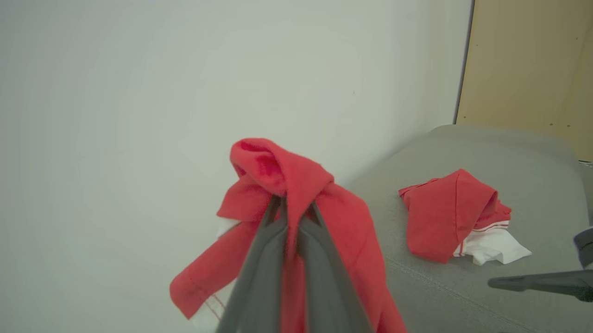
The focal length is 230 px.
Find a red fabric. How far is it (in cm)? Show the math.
Location: (454, 205)
Opposite edges: (406, 237), (484, 184)
Size in the image = sqrt((484 - 406)**2 + (237 - 184)**2) = 94 px
True size ~ 16.3 cm
Depth = focal length * true size / size in the image = 230 * 16.3 / 94 = 39.9 cm
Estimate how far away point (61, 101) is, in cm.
28.9
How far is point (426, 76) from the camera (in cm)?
105.1
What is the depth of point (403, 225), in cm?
48.1
